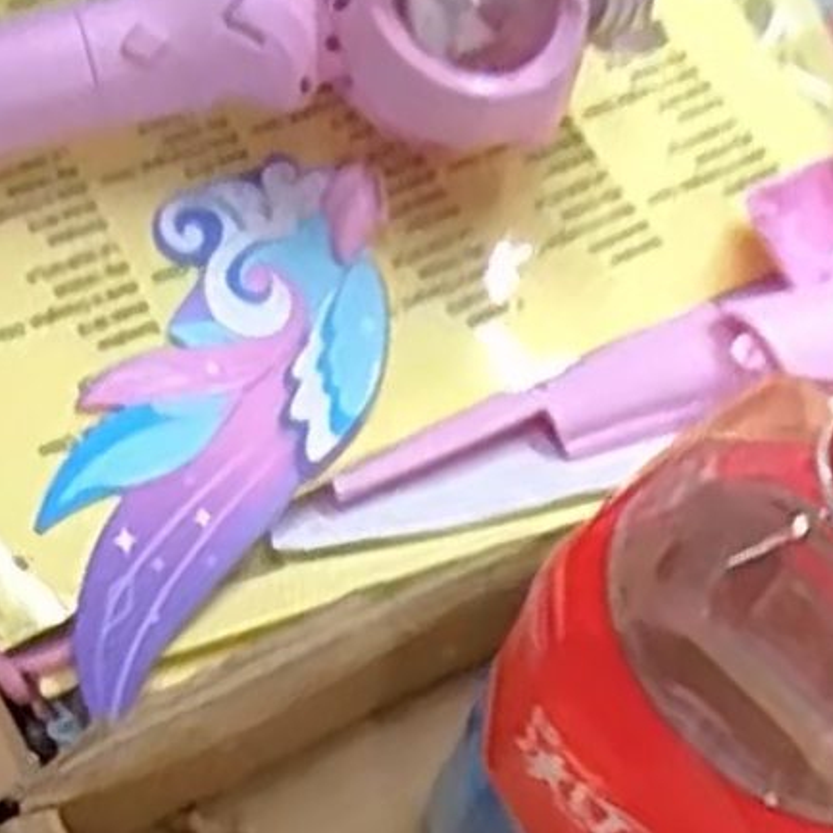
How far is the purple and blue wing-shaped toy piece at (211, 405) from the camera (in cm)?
41.4
